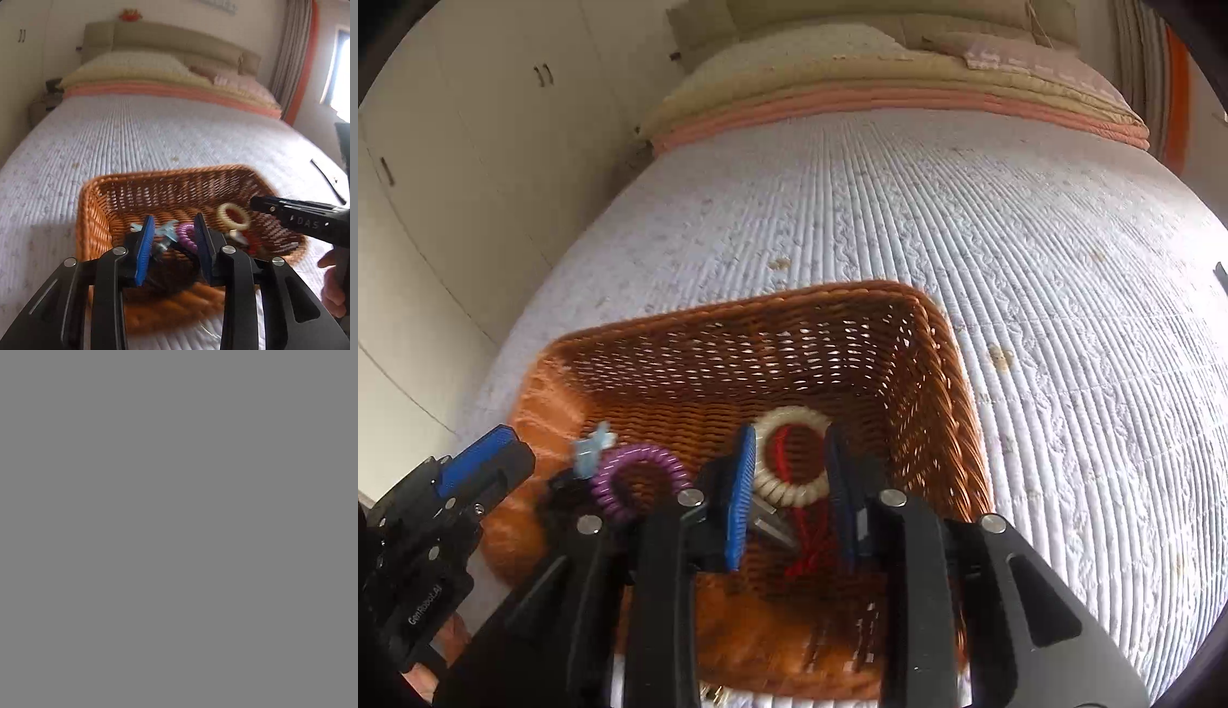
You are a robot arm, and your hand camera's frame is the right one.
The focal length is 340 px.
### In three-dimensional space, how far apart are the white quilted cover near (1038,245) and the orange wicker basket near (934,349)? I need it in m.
0.255 m.

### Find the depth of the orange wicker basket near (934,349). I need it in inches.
5.5 in.

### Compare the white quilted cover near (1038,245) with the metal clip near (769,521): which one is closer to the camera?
The metal clip.

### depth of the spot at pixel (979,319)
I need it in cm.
22.6 cm.

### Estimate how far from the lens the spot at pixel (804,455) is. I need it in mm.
175 mm.

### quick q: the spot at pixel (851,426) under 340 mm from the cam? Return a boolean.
True

